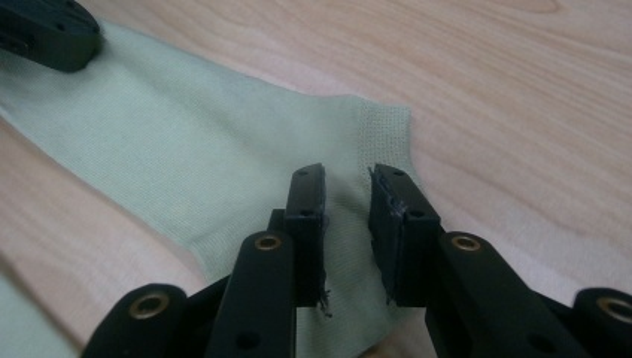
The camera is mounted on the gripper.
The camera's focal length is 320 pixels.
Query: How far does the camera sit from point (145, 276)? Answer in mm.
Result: Approximately 110 millimetres.
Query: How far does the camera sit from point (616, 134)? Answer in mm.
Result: Approximately 122 millimetres.
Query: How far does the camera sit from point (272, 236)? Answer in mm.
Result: Approximately 74 millimetres.
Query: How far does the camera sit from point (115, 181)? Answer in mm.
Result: Approximately 106 millimetres.
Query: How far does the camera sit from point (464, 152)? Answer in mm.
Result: Approximately 122 millimetres.
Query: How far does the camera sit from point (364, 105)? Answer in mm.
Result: Approximately 113 millimetres.
